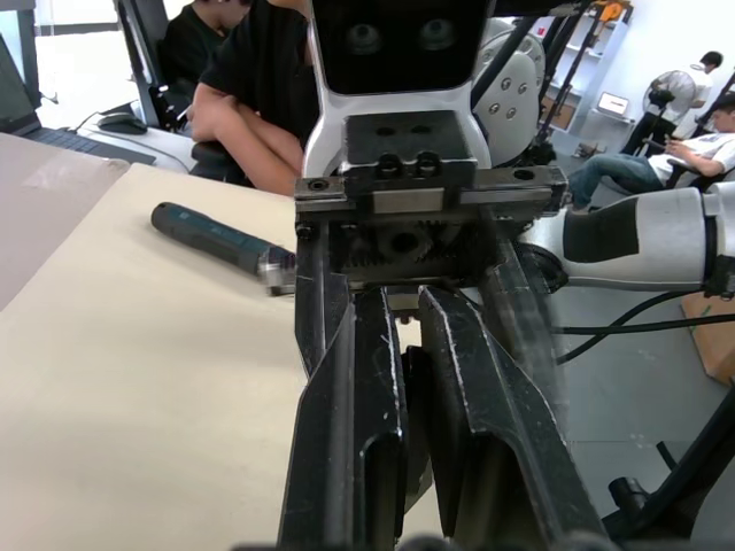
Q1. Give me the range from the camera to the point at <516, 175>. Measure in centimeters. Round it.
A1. 13cm.

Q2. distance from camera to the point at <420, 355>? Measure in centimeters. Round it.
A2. 8cm.

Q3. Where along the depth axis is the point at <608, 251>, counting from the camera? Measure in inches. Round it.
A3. 12in.

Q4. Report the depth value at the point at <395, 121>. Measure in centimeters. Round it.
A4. 13cm.

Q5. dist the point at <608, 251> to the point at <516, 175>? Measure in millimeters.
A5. 214mm.

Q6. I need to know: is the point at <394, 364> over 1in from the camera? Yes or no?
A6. Yes.

